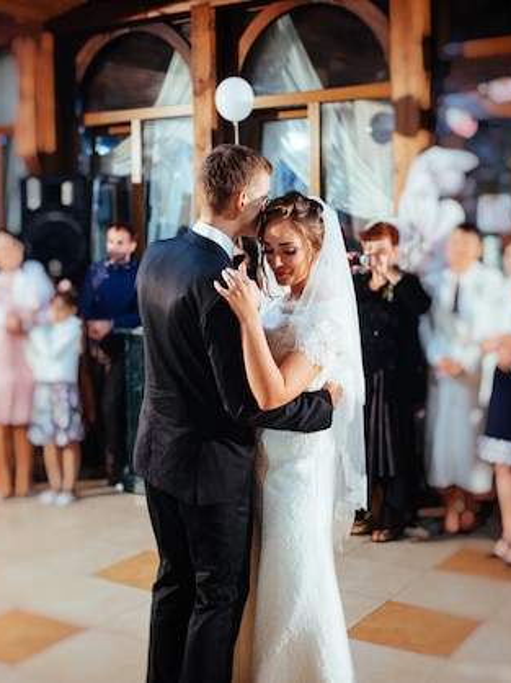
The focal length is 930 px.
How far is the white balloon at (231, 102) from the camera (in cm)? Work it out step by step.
Opposite edges: (234, 76), (234, 123)
Real size ≈ 24.4 cm
Apparent size = 123 - 76 = 47 px
Distance = focal length × real size / apparent size = 930 × 24.4 / 47 = 482.8 cm
